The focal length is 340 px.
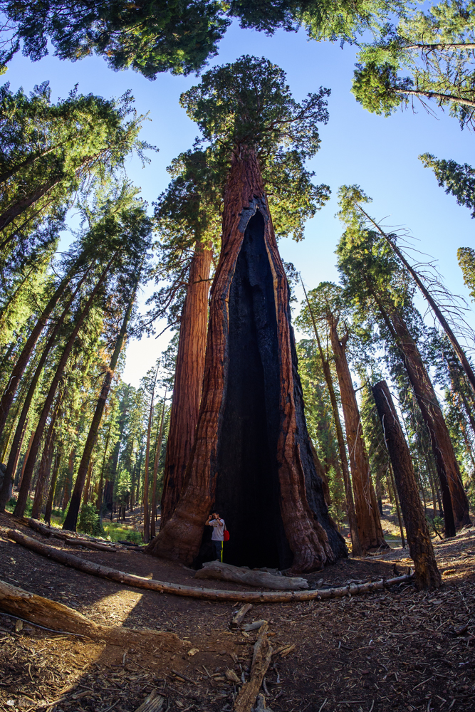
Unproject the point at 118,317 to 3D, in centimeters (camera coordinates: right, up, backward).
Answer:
(-571, 186, -1620)

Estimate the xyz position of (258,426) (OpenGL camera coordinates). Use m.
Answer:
(0.54, -1.76, -8.48)

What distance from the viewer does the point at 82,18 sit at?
33.9 feet

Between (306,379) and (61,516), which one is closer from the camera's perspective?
(306,379)

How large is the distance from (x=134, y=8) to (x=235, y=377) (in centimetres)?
1130

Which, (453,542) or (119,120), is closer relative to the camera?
(453,542)

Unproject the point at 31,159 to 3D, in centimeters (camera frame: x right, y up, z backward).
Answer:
(-717, 684, -1176)

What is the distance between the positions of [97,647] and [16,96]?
625 inches

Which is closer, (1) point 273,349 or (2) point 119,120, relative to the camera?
(1) point 273,349

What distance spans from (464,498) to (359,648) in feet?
41.4

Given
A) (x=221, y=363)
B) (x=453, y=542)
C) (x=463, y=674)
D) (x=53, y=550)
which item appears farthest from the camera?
(x=453, y=542)

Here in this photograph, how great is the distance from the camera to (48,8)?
32.2 feet

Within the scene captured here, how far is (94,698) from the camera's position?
220 centimetres

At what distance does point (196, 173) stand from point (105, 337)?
9086 mm

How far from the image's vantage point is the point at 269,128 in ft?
33.6

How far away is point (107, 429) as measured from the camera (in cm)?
2680

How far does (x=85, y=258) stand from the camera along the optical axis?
44.5 feet

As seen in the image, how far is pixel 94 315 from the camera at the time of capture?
1491 centimetres

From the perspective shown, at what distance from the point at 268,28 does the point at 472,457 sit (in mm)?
15606

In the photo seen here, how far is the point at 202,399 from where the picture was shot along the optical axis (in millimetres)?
7660

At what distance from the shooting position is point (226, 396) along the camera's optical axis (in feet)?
25.9

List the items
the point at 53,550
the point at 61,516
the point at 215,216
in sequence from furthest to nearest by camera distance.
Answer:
the point at 61,516 → the point at 215,216 → the point at 53,550

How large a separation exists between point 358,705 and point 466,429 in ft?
42.2
